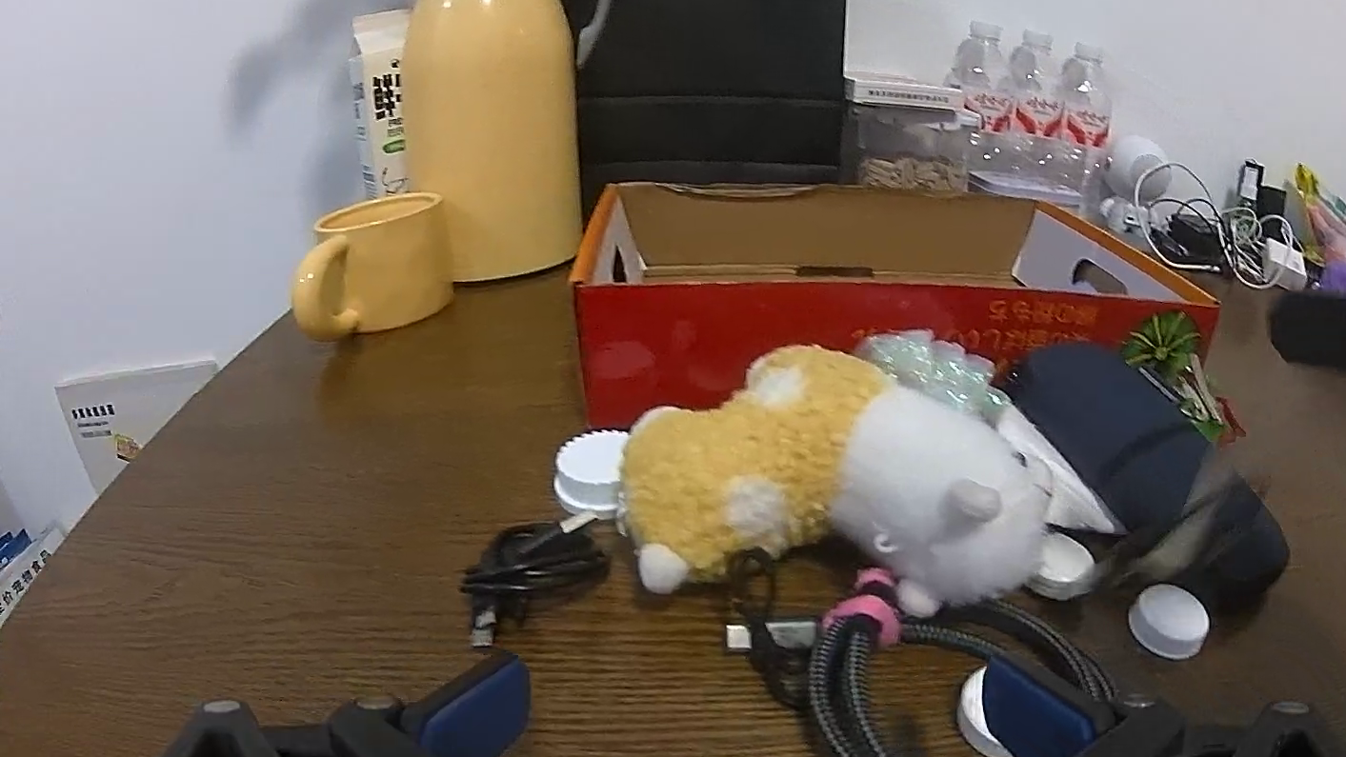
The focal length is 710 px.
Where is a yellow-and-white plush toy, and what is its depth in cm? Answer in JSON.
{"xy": [819, 476], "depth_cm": 21.8}
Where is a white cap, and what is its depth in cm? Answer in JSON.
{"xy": [591, 476], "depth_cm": 26.0}
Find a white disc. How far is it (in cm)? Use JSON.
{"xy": [1167, 619], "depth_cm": 21.0}
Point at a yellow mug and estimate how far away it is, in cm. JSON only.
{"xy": [376, 276], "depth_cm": 40.3}
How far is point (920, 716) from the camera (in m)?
0.19
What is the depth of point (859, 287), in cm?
28.7
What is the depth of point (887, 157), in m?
0.59
